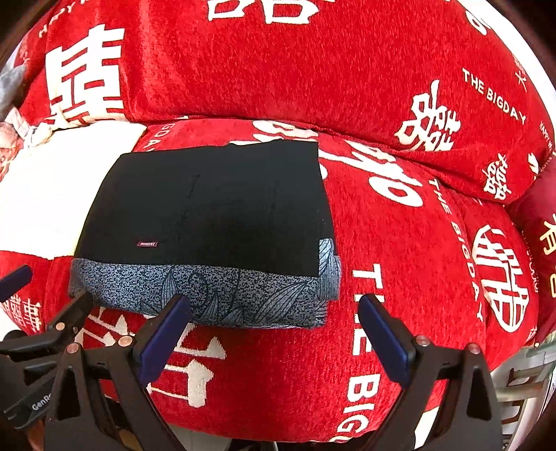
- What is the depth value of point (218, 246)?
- 162 mm, roughly.
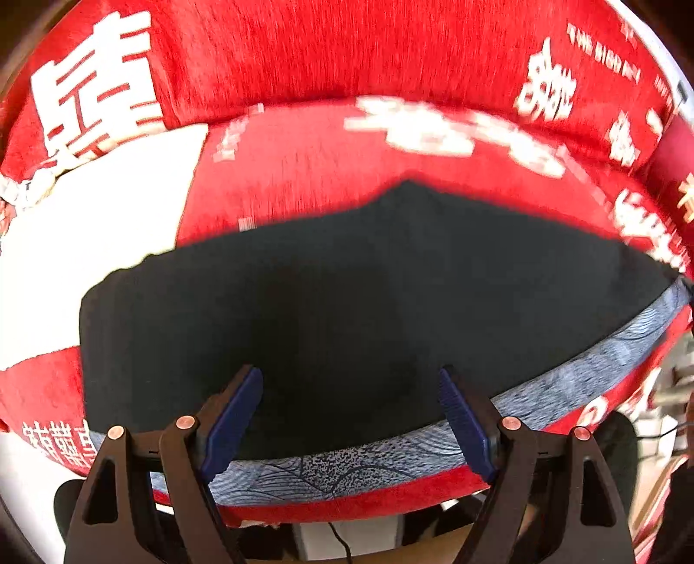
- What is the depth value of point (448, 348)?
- 151 mm, roughly.
